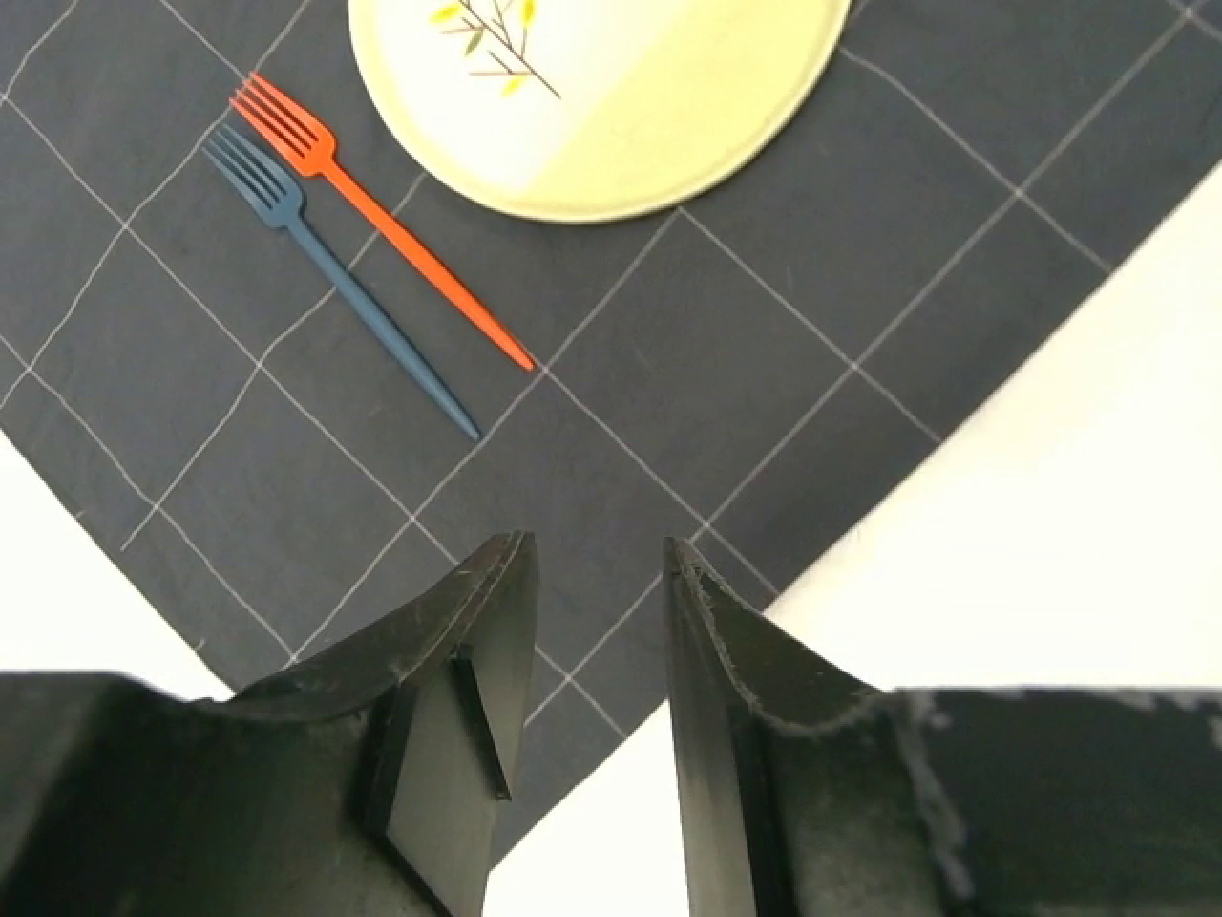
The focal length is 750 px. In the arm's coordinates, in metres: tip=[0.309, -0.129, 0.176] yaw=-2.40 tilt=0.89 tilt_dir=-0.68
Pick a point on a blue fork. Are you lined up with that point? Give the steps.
Blue fork: at (264, 186)
Where the gripper would land if lowered vertically: (682, 501)
Error right in the image ≈ -0.190 m
Error up in the image ≈ 0.140 m
Image right, in the arm's axes = (cos(yaw), sin(yaw)) = (cos(-2.40), sin(-2.40)) = (-0.737, -0.675)
Image up, in the arm's axes = (-sin(yaw), cos(yaw)) = (0.675, -0.737)
Move = error right * image right + error up * image up = -0.190 * (-0.737, -0.675) + 0.140 * (0.675, -0.737) = (0.235, 0.025) m
Goal = tip + move = (0.309, -0.129) + (0.235, 0.025) = (0.544, -0.104) m
Length of the move = sqrt(0.235^2 + 0.025^2) = 0.236 m
Lined up (within 0.02 m)? 0.236 >= 0.02, so no
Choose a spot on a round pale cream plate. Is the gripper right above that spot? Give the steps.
Round pale cream plate: at (554, 109)
Where the gripper would land if lowered vertically: (682, 501)
Error right in the image ≈ -0.052 m
Error up in the image ≈ 0.162 m
Image right, in the arm's axes = (cos(yaw), sin(yaw)) = (cos(-2.40), sin(-2.40)) = (-0.737, -0.675)
Image up, in the arm's axes = (-sin(yaw), cos(yaw)) = (0.675, -0.737)
Move = error right * image right + error up * image up = -0.052 * (-0.737, -0.675) + 0.162 * (0.675, -0.737) = (0.148, -0.084) m
Goal = tip + move = (0.309, -0.129) + (0.148, -0.084) = (0.457, -0.213) m
Length of the move = sqrt(0.148^2 + (-0.084)^2) = 0.170 m
Lined up (within 0.02 m)? 0.170 >= 0.02, so no
